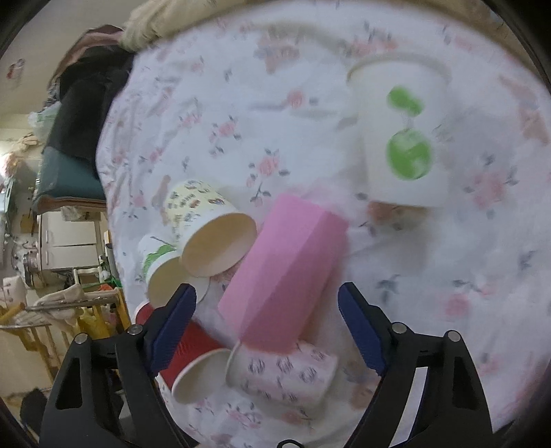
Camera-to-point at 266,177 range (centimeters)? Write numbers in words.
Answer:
nineteen centimetres
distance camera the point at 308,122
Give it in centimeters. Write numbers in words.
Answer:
sixteen centimetres
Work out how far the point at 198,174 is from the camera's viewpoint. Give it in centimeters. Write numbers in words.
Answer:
twenty-three centimetres
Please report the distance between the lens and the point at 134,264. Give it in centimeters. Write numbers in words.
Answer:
twenty-nine centimetres
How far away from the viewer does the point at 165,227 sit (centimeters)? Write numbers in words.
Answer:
twenty-seven centimetres
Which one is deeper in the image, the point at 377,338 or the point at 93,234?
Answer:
the point at 93,234
